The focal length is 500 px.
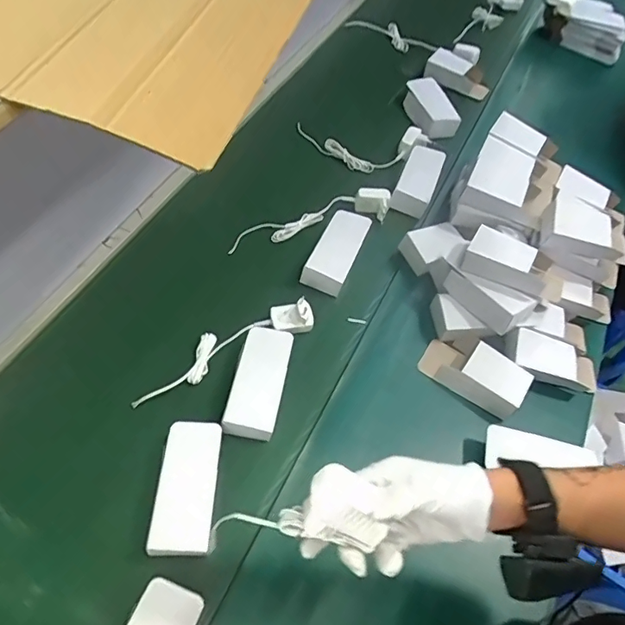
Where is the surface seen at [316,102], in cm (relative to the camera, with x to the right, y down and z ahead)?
(1.0, -54.4, 128.8)

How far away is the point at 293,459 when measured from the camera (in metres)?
0.651

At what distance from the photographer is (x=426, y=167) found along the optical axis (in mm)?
932

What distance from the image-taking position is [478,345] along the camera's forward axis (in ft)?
2.373

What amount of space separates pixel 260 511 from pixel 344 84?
1.005 m

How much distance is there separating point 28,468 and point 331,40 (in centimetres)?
109.9

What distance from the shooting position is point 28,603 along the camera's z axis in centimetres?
53.2

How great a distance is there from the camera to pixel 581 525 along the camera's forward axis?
1.241 ft

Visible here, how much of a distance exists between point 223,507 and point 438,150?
735mm

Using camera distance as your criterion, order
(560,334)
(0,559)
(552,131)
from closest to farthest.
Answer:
(0,559) < (560,334) < (552,131)

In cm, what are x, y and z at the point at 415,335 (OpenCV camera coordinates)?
(16.3, 3.6, 78.4)

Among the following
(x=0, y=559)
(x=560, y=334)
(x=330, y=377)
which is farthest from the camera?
(x=560, y=334)

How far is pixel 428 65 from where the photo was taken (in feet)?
3.792

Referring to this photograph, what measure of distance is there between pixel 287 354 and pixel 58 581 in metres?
0.363

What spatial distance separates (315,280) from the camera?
77.3cm

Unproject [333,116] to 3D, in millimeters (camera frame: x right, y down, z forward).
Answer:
(54, -500, 1268)

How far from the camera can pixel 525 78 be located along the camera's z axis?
50.24 inches

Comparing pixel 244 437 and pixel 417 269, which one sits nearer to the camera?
pixel 244 437

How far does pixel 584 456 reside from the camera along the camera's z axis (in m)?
0.657

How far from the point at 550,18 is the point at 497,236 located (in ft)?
3.111

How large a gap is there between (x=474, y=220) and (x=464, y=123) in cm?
29.7

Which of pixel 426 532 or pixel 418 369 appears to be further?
pixel 418 369

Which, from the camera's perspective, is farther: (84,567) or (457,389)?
(457,389)
